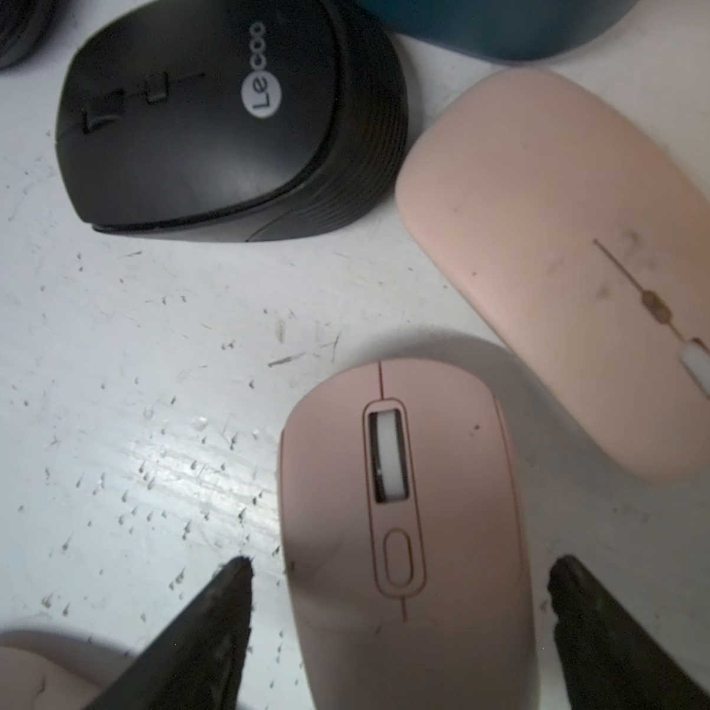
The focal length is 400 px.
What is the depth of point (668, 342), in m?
0.091
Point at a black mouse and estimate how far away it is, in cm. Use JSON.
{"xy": [231, 122], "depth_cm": 9.3}
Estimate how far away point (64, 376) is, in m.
0.125
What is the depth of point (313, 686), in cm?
8.7
